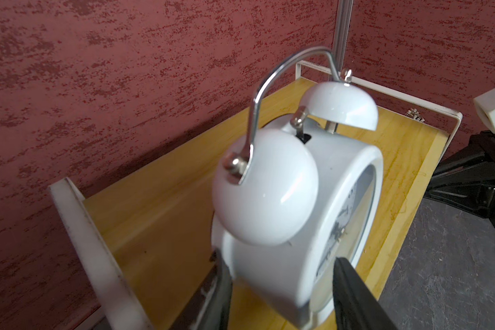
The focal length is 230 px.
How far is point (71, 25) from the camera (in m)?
0.252
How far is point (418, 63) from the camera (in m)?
0.655
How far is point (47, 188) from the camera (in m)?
0.295
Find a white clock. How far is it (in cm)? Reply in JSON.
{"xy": [298, 180], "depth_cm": 6.6}
